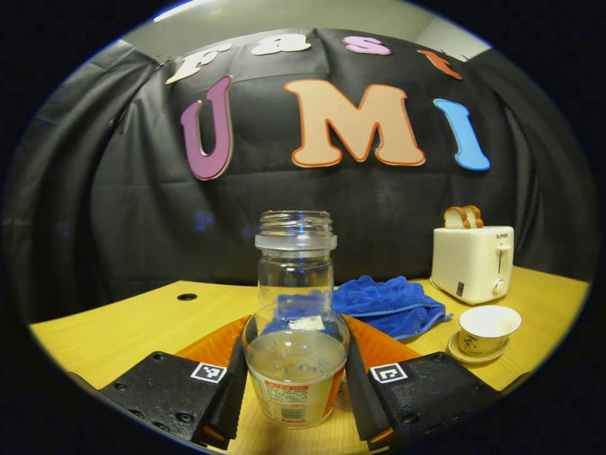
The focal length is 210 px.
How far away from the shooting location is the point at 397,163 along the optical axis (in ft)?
1.47

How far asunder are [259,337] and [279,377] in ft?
0.09

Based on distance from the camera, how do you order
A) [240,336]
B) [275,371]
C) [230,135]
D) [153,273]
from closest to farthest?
[275,371] → [240,336] → [230,135] → [153,273]

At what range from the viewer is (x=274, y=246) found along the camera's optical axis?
0.09 m

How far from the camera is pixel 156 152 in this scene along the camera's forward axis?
510 millimetres

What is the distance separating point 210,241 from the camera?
536mm

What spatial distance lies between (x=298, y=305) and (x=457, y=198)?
575mm

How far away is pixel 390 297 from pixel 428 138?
1.592 ft

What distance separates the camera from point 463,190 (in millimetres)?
431

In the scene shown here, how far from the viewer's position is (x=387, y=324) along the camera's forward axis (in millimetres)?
247

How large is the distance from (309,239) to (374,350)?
8.0 cm

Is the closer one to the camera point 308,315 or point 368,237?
point 308,315

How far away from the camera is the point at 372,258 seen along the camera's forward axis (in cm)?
49.0

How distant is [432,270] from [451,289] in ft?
0.39

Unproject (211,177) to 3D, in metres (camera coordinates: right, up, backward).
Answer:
(-0.249, 0.158, -0.499)

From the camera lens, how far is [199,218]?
1.739 ft

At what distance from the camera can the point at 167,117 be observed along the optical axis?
500 mm

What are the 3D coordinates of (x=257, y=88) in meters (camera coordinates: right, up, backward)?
(-0.131, 0.475, -0.459)

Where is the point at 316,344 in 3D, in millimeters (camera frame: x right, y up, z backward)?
(7, -68, -87)

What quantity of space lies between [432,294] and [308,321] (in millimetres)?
424

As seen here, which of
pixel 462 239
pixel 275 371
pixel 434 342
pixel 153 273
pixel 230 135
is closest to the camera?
pixel 275 371

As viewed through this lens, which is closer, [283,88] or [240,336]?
[240,336]

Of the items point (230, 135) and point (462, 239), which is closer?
point (462, 239)
